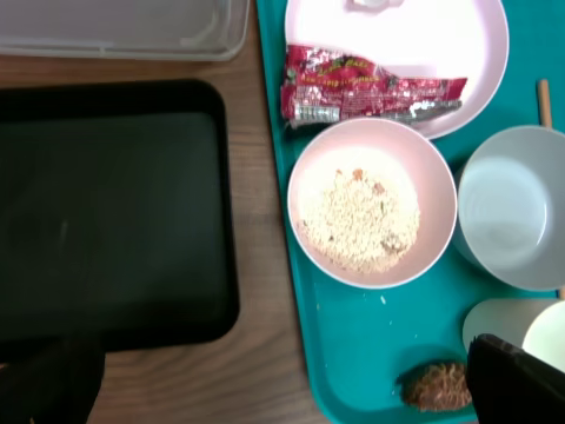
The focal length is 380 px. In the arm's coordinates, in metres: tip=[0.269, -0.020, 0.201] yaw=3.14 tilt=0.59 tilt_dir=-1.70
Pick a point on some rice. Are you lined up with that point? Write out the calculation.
Rice: pixel (360, 219)
Where the gripper would land: (263, 288)
Gap right in the image ≈ 0.073 m
Gap up in the image ≈ 0.054 m
Image right, in the arm's axes = (cos(yaw), sin(yaw)) = (cos(3.14), sin(3.14)) = (-1.000, 0.002)
Image up, in the arm's axes = (-sin(yaw), cos(yaw)) = (-0.002, -1.000)
Move = gap right * image right + gap up * image up = 0.073 * (-1.000, 0.002) + 0.054 * (-0.002, -1.000) = (-0.073, -0.054) m
Target = tip + move = (0.269, -0.020) + (-0.073, -0.054) = (0.196, -0.074) m
Length of the move = sqrt((-0.073)^2 + (-0.054)^2) = 0.091 m
Lined up (within 0.02 m)? 0.091 >= 0.02, so no
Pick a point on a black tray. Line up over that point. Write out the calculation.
Black tray: pixel (72, 236)
Where the gripper would land: (263, 288)
Gap right in the image ≈ -0.147 m
Gap up in the image ≈ 0.040 m
Image right, in the arm's axes = (cos(yaw), sin(yaw)) = (cos(3.14), sin(3.14)) = (-1.000, 0.002)
Image up, in the arm's axes = (-sin(yaw), cos(yaw)) = (-0.002, -1.000)
Move = gap right * image right + gap up * image up = -0.147 * (-1.000, 0.002) + 0.040 * (-0.002, -1.000) = (0.147, -0.040) m
Target = tip + move = (0.269, -0.020) + (0.147, -0.040) = (0.416, -0.060) m
Length of the move = sqrt(0.147^2 + (-0.040)^2) = 0.152 m
Lined up already (within 0.02 m)? 0.152 >= 0.02, so no
